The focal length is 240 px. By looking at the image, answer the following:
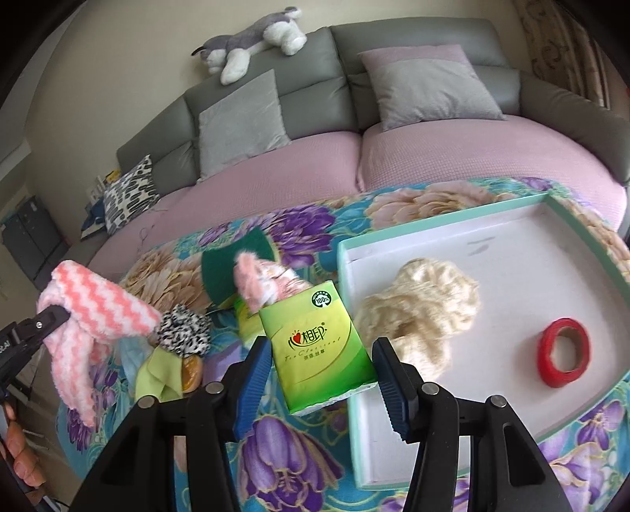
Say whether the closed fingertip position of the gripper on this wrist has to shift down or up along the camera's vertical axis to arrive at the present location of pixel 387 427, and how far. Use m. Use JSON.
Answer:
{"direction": "down", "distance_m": 0.069}

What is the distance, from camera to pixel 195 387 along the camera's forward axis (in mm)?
205

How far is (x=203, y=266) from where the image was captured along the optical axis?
27.1cm

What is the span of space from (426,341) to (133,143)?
5.682 feet

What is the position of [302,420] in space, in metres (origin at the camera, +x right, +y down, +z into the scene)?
(-0.014, 0.113, 0.170)

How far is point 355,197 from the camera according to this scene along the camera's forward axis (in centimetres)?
36.2

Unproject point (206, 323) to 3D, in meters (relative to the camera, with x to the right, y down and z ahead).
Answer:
(-0.123, 0.049, 0.240)

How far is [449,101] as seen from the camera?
0.475m

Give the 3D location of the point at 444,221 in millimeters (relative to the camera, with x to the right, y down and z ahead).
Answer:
(133, -60, 228)

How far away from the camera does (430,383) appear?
0.077 metres

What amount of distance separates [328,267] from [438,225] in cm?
13.2

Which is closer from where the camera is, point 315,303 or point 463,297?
point 315,303

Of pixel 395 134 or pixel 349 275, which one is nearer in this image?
pixel 349 275

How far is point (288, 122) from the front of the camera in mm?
758

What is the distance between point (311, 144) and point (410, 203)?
0.486 meters

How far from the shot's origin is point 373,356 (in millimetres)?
110

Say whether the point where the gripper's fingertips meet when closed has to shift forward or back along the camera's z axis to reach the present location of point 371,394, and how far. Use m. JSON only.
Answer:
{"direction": "forward", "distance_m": 0.036}

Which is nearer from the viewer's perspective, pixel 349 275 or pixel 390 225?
pixel 349 275

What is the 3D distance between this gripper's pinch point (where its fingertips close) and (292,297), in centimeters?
3.1

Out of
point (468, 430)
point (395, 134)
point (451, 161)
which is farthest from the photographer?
point (395, 134)

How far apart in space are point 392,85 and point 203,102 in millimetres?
857

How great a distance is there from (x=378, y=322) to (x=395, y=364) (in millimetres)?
96

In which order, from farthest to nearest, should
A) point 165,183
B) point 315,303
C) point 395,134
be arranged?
point 165,183 > point 395,134 > point 315,303

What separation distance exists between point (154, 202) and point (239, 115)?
620mm

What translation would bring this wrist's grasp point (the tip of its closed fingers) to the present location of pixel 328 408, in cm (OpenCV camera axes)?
(0.6, 6.5, 4.1)

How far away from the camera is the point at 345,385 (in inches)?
3.93

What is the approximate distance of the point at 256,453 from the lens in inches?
6.18
